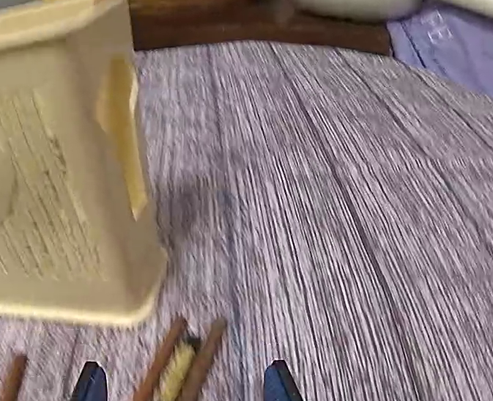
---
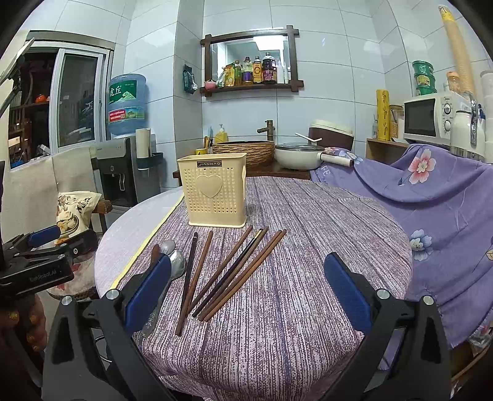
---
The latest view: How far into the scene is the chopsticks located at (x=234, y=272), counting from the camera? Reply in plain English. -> Its depth is about 27.4 centimetres.
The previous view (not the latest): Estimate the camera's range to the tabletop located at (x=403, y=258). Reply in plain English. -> About 25.7 centimetres from the camera.
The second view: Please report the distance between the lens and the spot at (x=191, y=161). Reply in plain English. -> The camera is 37.5 centimetres from the spot at (x=191, y=161).
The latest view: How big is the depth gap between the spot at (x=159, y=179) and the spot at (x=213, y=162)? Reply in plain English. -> The gap is 83.8 centimetres.
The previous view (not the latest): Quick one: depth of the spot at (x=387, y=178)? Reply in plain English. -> 32.6 centimetres.
